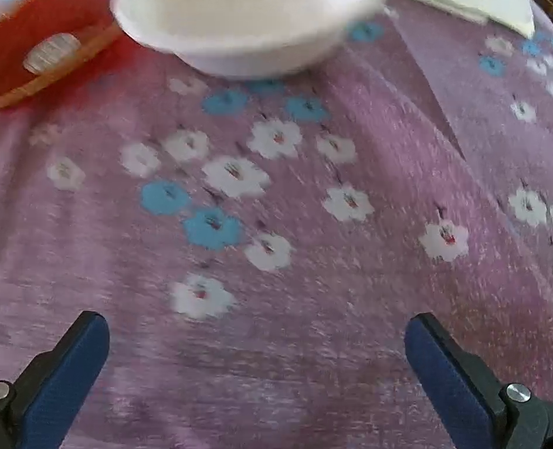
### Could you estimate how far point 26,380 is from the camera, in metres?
Roughly 0.065 metres.

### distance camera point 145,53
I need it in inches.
Depth: 7.8 inches.

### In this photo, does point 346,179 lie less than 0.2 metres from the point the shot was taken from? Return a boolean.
true

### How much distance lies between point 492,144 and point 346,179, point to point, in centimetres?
Roughly 9.5 centimetres in a straight line.

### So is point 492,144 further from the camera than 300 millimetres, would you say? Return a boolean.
false

